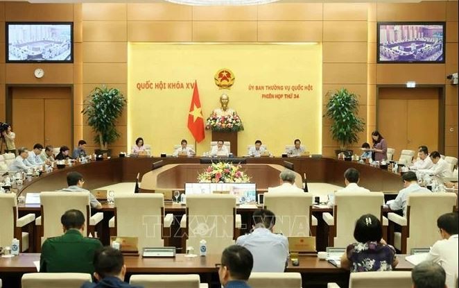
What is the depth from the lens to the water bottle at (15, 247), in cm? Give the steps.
Opposite edges: (15, 238), (15, 255)
True size parallel to the image plane ≈ 12.3 cm
Size in pixels = 255 - 238 = 17 px
Focal length ≈ 580 px
Depth = focal length · true size / size in pixels = 580 · 12.3 / 17 = 419.6 cm
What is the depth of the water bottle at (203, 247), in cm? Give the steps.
Opposite edges: (203, 239), (203, 256)
True size parallel to the image plane ≈ 12.1 cm
Size in pixels = 256 - 239 = 17 px
Depth = focal length · true size / size in pixels = 580 · 12.1 / 17 = 412.8 cm
